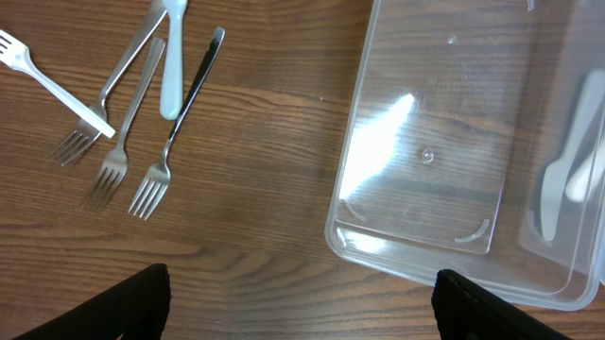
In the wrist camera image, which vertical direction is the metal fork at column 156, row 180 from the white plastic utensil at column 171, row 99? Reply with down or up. Down
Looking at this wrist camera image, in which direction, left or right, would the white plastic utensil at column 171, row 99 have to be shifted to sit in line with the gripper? Right
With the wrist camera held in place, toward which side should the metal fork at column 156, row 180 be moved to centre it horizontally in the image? Right
